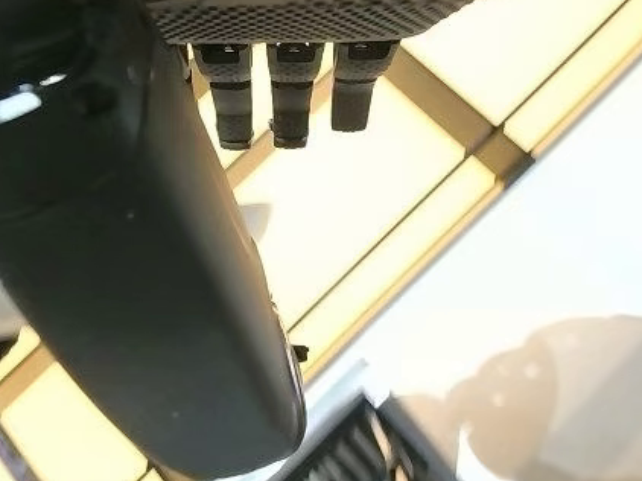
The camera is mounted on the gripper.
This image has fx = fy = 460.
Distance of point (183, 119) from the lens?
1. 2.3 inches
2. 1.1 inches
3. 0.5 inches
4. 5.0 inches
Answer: 1. 2.3 inches
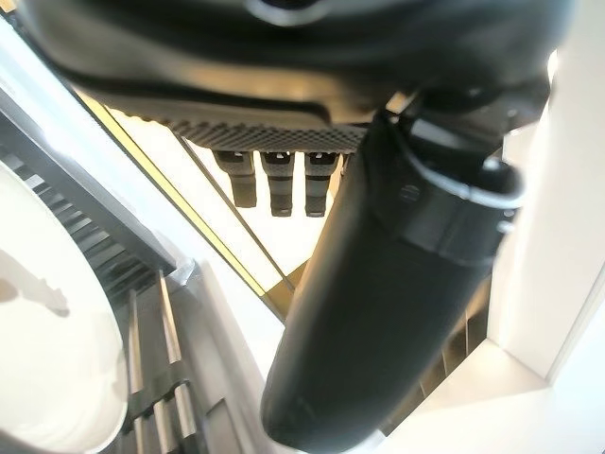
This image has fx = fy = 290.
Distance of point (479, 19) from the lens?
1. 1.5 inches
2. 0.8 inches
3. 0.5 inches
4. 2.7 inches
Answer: 1. 1.5 inches
